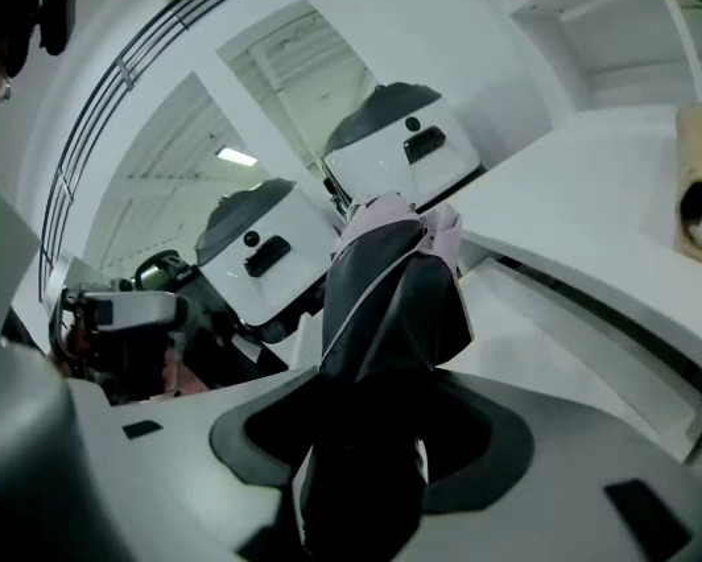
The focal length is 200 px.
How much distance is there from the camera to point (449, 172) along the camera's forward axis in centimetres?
60.8

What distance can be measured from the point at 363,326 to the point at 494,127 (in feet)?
3.335

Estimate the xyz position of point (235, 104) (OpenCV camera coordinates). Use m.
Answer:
(-0.836, -1.207, 0.996)

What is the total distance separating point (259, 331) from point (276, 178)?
24.56 inches

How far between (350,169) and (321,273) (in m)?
0.399

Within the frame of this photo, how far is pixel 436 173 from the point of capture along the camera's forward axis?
1.986 feet

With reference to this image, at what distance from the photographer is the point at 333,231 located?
2.532 feet

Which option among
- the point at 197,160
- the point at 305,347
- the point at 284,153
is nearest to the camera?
the point at 305,347

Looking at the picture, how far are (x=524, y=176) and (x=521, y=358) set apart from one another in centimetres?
25.5

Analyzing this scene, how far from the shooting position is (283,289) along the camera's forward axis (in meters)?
0.724

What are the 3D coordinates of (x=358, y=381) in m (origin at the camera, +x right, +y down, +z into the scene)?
(0.003, 0.044, 0.082)

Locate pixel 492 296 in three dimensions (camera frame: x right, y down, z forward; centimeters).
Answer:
(26.0, 3.1, 31.7)

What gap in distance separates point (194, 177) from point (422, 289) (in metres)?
3.637

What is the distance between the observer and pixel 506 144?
587 mm

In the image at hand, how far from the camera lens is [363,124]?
541mm

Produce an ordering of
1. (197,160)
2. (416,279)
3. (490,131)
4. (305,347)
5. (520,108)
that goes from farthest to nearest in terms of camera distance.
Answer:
(197,160) → (490,131) → (520,108) → (305,347) → (416,279)

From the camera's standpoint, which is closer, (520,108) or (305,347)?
(305,347)

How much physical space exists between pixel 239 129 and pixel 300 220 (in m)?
1.075

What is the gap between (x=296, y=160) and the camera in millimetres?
1195

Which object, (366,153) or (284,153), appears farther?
(284,153)

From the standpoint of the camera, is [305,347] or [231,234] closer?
[305,347]

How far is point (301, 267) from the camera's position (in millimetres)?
720

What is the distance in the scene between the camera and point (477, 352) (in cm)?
27.7
